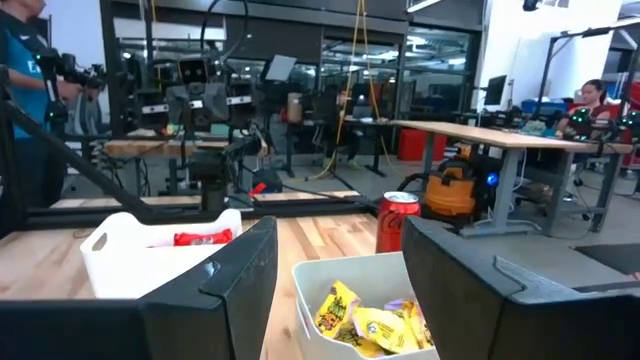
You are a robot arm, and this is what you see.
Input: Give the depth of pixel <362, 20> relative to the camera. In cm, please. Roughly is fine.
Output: Looks like 437 cm.
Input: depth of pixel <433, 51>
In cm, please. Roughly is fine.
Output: About 487 cm from the camera.
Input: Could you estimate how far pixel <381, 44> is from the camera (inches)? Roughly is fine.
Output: Depth: 180 in.
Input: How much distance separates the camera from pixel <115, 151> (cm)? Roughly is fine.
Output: Roughly 160 cm from the viewpoint.
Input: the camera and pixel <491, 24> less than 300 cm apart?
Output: No.
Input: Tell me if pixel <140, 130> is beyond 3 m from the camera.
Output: No.
